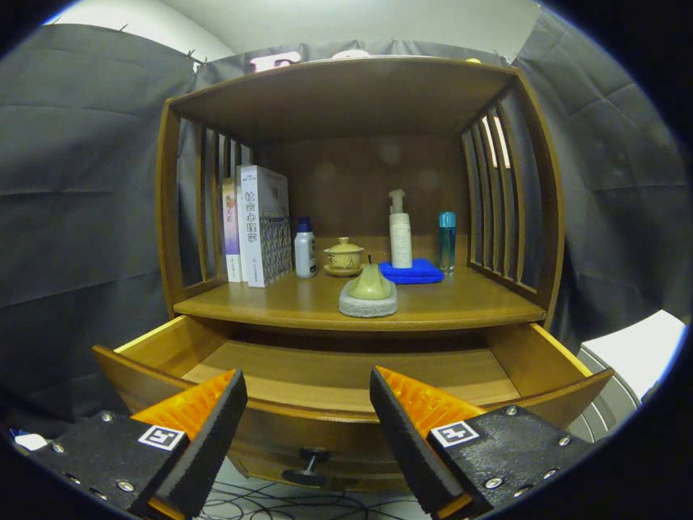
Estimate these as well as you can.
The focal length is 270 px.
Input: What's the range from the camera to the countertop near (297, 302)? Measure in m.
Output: 0.381
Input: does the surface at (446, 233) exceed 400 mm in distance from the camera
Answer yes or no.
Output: yes
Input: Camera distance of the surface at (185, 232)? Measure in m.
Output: 0.904
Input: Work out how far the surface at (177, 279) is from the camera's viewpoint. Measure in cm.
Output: 35.2
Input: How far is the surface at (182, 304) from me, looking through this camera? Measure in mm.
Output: 345
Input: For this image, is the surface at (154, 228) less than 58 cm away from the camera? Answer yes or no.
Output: no
